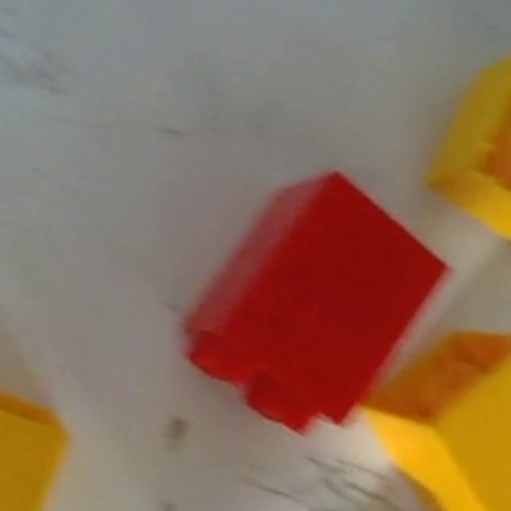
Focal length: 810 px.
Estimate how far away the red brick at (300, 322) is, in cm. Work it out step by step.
Actual size ~ 4.5 cm
Edge pixels: (245, 396), (384, 211)
Size in pixels = sqrt((384 - 245)**2 + (396 - 211)**2) = 231 px
Distance = focal length * actual size / size in pixels = 810 * 4.5 / 231 = 15.8 cm
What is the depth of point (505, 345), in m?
0.17
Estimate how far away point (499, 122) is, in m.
0.17
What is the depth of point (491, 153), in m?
0.17
